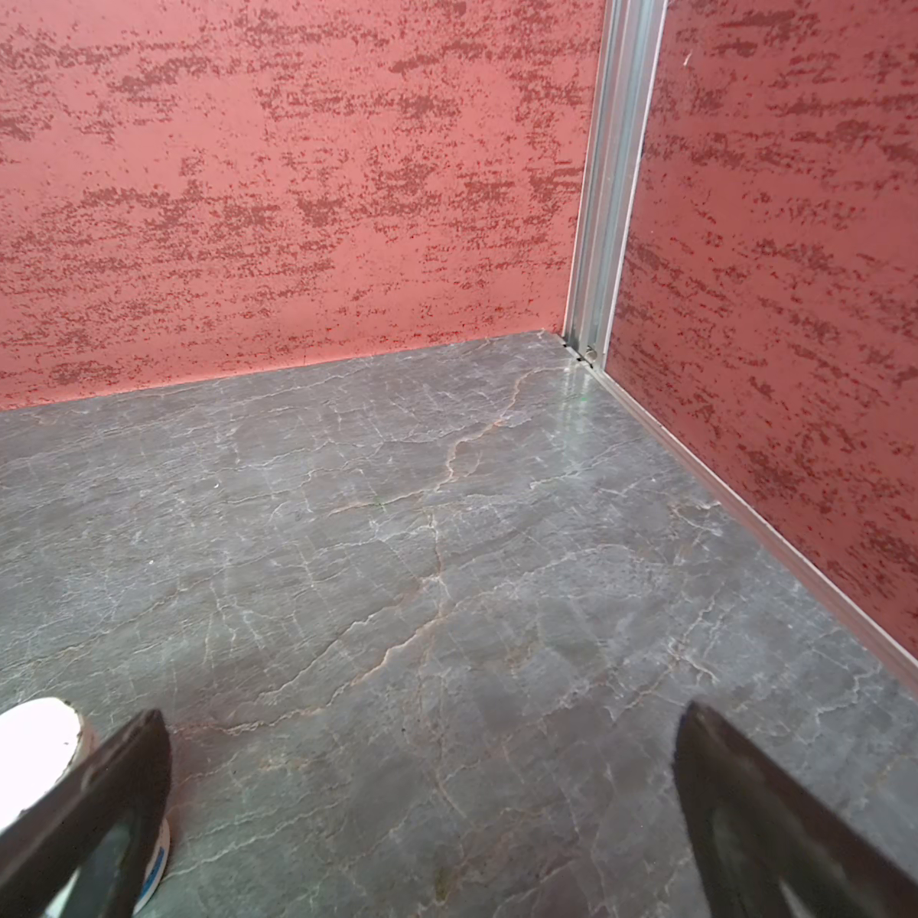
1. In image terms, is the small white bottle near (14, 767) left of the end effector?
Yes.
2. wrist cam: the small white bottle near (14, 767) above or below the jaws' center line, how far
A rough figure will do. Reply in plain English.
Offset is 40 millimetres down.
3. If the hand keeps moving straight where it points, how far until the fingertips are level with the small white bottle near (14, 767)? A rough figure will do. Reply in plain English.
About 22 millimetres along the axis.
